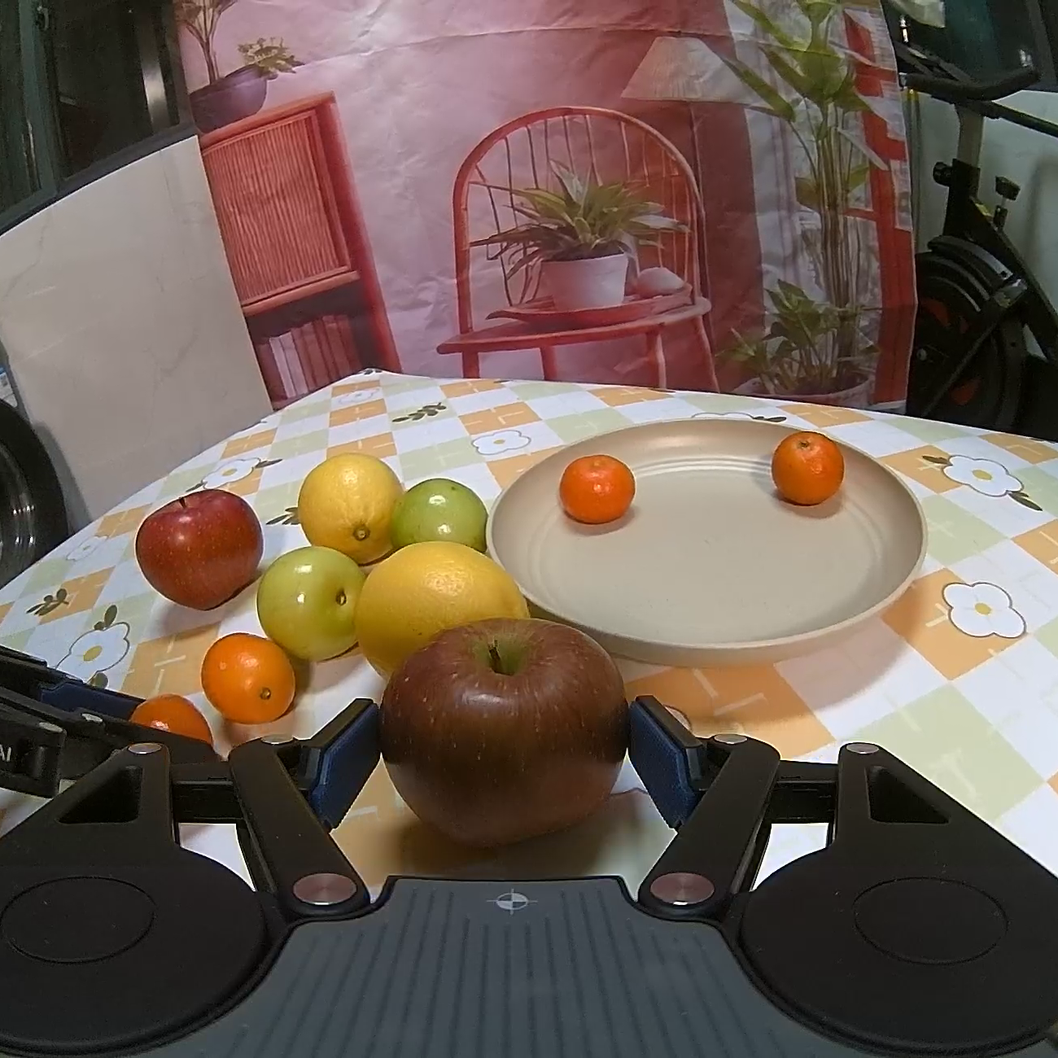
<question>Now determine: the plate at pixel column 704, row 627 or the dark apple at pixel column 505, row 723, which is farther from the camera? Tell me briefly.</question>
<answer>The plate, I'd say.</answer>
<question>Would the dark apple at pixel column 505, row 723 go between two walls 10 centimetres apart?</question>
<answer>Yes.</answer>
